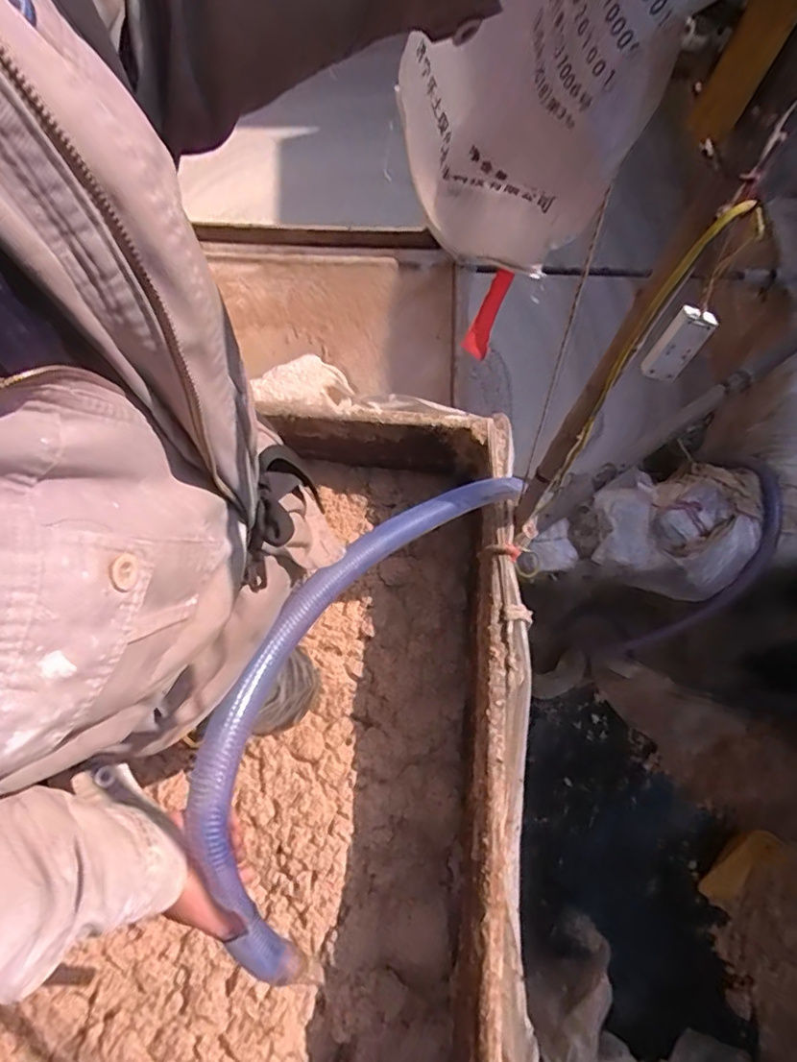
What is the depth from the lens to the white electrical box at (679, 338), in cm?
70.8
